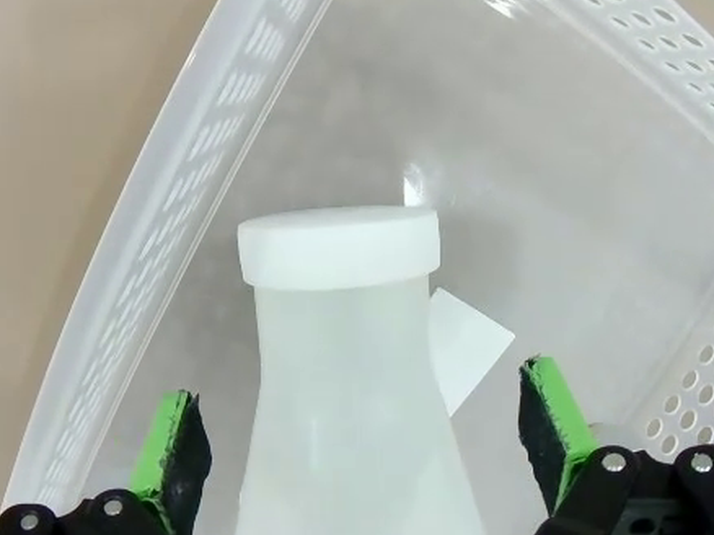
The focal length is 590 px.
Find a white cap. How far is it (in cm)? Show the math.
Position in the image: (377, 245)
Edge pixels: (240, 254), (439, 242)
Size in the image = √((439 - 240)² + (254 - 242)²) = 199 px
True size ≈ 4.8 cm
Depth = focal length · true size / size in the image = 590 · 4.8 / 199 = 14.2 cm
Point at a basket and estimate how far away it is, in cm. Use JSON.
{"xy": [460, 25], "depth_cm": 16.9}
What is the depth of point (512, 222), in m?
0.187
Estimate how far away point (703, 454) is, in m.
0.089
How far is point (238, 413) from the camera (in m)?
0.200
